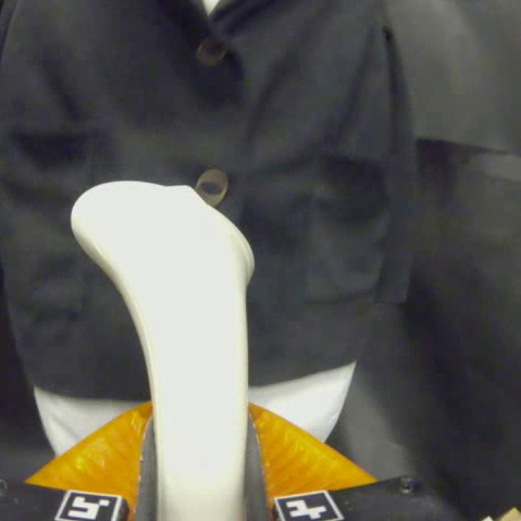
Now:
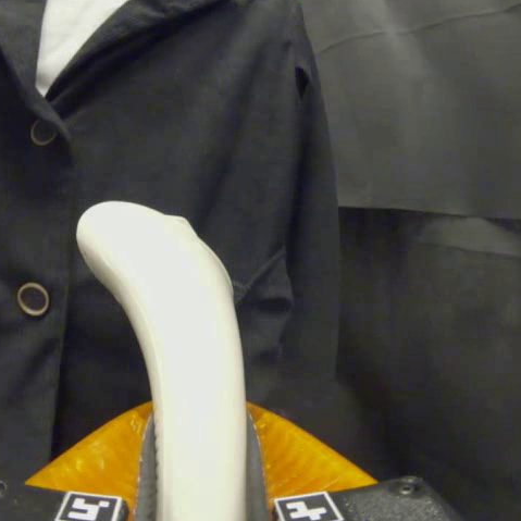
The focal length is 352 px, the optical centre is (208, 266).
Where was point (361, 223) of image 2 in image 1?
[415, 154]
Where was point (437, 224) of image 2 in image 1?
[482, 157]
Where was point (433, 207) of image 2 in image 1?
[478, 142]
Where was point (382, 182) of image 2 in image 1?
[433, 119]
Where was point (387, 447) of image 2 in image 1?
[440, 363]
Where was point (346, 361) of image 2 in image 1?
[403, 280]
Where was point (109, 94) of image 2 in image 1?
[261, 24]
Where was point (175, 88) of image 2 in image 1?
[309, 27]
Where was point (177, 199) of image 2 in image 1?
[322, 110]
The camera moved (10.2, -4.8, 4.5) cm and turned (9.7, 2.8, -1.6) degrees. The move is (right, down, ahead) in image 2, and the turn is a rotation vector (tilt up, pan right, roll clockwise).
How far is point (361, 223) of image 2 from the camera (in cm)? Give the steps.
In image 1: (415, 154)
Lens distortion: too large to triangulate
Depth by eye ≈ 49.9 cm
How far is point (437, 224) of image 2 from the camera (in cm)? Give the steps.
In image 1: (482, 157)
Lens distortion: too large to triangulate
Depth by eye ≈ 38.0 cm
